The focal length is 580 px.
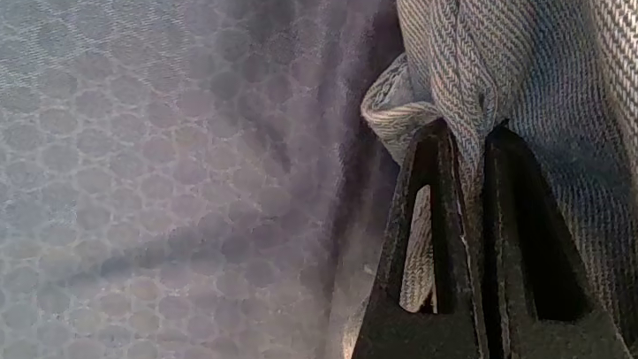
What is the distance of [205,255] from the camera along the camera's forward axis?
5.60 inches

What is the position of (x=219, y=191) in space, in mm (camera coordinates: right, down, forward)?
(-22, 3, 140)

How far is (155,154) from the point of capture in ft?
0.445

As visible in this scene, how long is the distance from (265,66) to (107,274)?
0.192 ft

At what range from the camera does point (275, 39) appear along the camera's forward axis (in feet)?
0.444

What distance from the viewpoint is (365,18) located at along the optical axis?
0.453 ft

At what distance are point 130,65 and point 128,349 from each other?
65mm

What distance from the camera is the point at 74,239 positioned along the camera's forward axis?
0.136 meters

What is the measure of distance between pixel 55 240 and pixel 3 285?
1.4cm

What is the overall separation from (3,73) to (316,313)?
0.088 metres

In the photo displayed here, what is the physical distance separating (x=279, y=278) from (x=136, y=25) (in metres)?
0.067

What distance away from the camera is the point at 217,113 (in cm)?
13.6

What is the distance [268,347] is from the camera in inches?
5.94

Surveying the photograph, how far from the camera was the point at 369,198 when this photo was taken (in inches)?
5.85

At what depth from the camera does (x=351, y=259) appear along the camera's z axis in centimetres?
15.1

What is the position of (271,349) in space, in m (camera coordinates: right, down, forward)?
(-0.011, 0.043, 0.151)

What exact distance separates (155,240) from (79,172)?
22mm

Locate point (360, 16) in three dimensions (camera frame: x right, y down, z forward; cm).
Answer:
(1.0, -3.9, 13.8)
